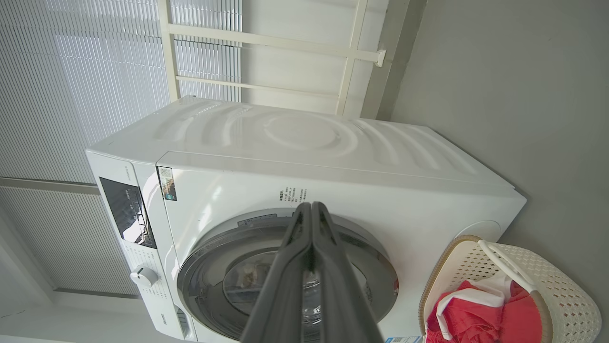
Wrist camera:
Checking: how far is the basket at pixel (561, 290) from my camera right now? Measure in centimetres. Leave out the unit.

29.6

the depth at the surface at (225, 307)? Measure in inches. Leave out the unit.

20.8

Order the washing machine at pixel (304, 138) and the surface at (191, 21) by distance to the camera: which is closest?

washing machine at pixel (304, 138)

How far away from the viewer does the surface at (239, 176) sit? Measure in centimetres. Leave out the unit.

39.2

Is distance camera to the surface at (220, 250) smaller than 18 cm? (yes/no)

No

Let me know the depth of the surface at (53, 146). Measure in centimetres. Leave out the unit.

133.3

